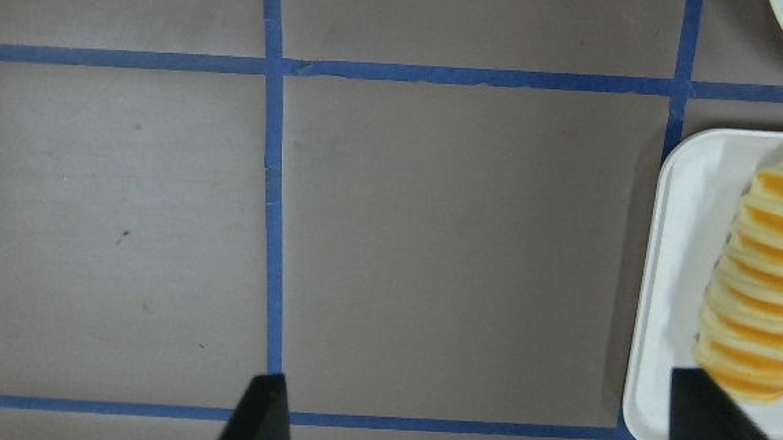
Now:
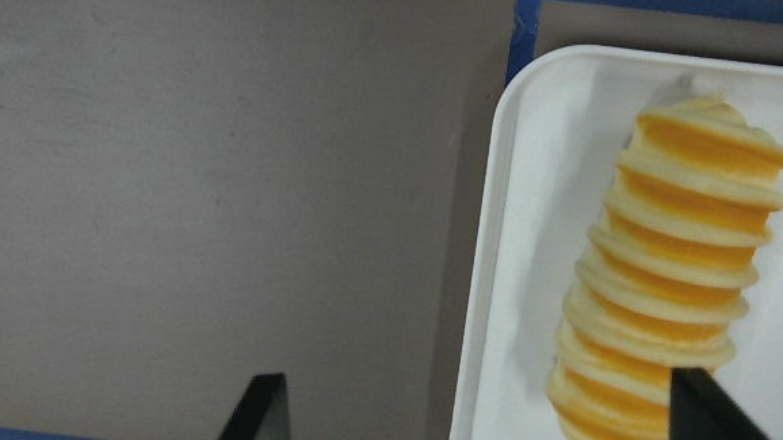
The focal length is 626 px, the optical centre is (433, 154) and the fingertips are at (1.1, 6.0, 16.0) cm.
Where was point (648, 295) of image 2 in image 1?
[770, 290]
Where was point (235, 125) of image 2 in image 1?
[477, 193]
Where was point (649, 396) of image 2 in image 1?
[773, 355]
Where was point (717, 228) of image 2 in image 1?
out of view
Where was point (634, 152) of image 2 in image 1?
[758, 198]
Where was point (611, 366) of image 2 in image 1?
[746, 337]
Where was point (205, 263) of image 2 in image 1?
[447, 288]
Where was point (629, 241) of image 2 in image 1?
[757, 255]
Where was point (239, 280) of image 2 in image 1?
[472, 298]
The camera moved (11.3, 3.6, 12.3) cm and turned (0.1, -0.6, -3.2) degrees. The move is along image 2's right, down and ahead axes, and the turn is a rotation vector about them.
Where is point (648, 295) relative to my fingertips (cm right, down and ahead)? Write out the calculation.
Match in image 1: (770, 290)
Lens distortion: small
Corrected for the turn = (770, 290) rotated by (-0.1, 0.6, 3.2) degrees = (770, 311)
Shift in x = 770 − 648 = 122 px
Pixels from centre = 770 − 433 = 337 px
Depth = (focal length × move right − pixels from centre × move ahead) ÷ shift = (626 × 11.3 − 337 × 12.3) ÷ 122 = (7073.8 − 4145.1) ÷ 122 = 2928.7 ÷ 122 = 24.0 cm
Right of the camera = (x − centre x) × depth ÷ focal length = (648 − 433) × 24.0 ÷ 626 = 8.2 cm
Down from the camera = (y − centre y) × depth ÷ focal length = (295 − 154) × 24.0 ÷ 626 = 5.4 cm
From the fingertips = (right, down, depth) − fingertips = (8.2, 5.4, 24.0) − (1.1, 6.0, 16.0) = (7.1, -0.6, 8.0) cm
Between the fingers? no
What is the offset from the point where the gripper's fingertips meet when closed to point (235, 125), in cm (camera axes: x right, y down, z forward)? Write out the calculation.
Match in image 1: (477, 193)
Lens distortion: small
Corrected for the turn = (477, 193) rotated by (-0.1, 0.6, 3.2) degrees = (481, 197)
Shift in x = 481 − 235 = 246 px
Pixels from centre = 481 − 433 = 48 px
Depth = (focal length × move right − pixels from centre × move ahead) ÷ shift = (626 × 11.3 − 48 × 12.3) ÷ 246 = (7073.8 − 590.4) ÷ 246 = 6483.4 ÷ 246 = 26.4 cm
Right of the camera = (x − centre x) × depth ÷ focal length = (235 − 433) × 26.4 ÷ 626 = -8.4 cm
Down from the camera = (y − centre y) × depth ÷ focal length = (125 − 154) × 26.4 ÷ 626 = -1.2 cm
From the fingertips = (right, down, depth) − fingertips = (-8.4, -1.2, 26.4) − (1.1, 6.0, 16.0) = (-9.5, -7.2, 10.4) cm
Between the fingers? no
